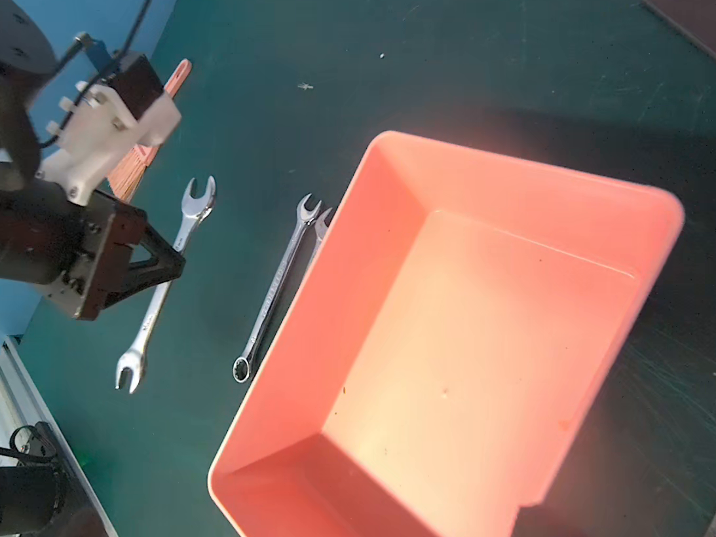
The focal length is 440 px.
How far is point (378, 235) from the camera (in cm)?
29.7
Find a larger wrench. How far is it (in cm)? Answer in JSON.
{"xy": [241, 369], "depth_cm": 39.3}
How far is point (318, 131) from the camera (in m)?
0.420
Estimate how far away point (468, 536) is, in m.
0.255
